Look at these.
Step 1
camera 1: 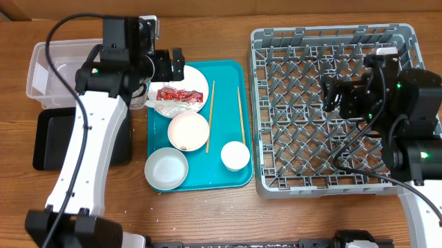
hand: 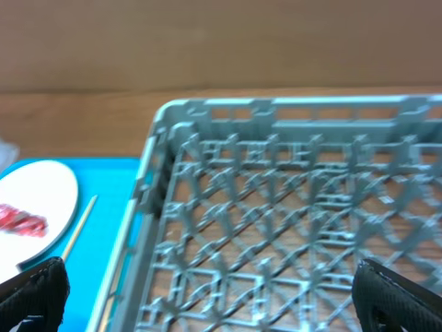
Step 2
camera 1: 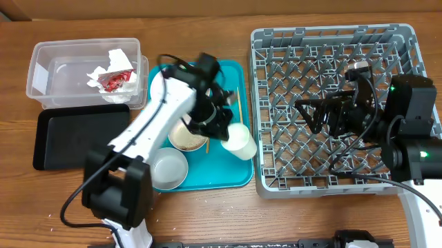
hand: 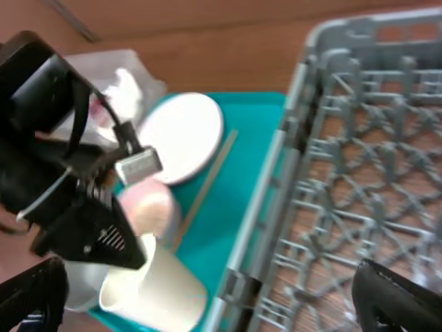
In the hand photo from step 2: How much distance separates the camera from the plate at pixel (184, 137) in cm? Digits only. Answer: 54.6
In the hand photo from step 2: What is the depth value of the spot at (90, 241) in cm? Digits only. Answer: 26.1
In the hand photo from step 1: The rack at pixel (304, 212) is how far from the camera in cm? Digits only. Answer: 41.1
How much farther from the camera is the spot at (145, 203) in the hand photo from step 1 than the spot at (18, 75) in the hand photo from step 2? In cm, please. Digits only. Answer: 15.9
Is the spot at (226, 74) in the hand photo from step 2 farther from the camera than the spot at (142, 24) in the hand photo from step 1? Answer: Yes
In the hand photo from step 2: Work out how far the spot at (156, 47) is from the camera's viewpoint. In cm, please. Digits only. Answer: 74.6
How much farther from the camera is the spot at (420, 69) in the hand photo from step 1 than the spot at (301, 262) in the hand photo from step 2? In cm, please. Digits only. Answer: 14.3
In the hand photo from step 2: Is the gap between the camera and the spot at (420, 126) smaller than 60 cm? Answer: Yes
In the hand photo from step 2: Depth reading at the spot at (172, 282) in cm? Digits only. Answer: 27.8
